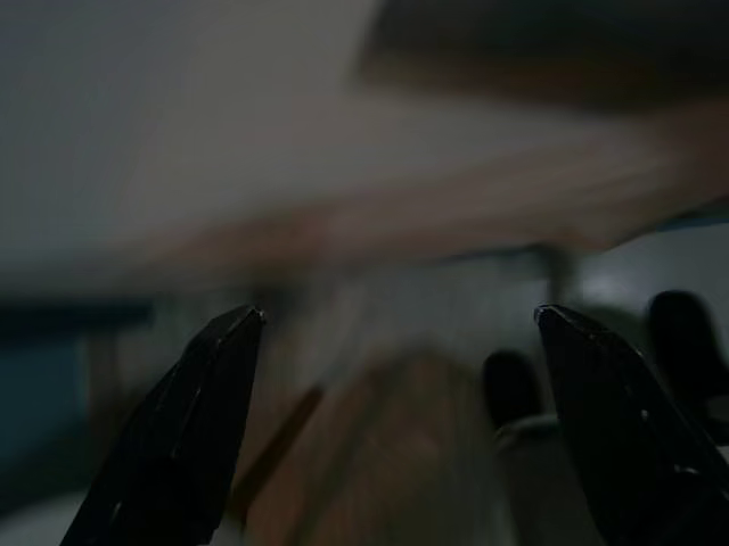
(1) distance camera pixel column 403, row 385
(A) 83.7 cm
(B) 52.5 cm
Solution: (A) 83.7 cm
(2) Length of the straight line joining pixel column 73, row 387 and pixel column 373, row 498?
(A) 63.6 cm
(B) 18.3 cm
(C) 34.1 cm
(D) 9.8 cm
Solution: (A) 63.6 cm
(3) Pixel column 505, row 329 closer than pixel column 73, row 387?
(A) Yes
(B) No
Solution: (A) Yes
